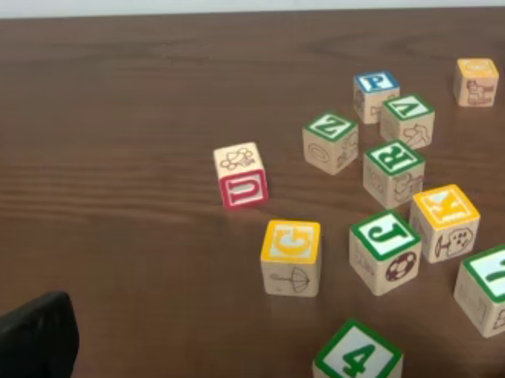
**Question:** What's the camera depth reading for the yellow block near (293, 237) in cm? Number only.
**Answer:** 27.6

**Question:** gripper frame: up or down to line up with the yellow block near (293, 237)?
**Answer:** down

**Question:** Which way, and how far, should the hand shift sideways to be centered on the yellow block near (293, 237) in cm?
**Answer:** left 1.0

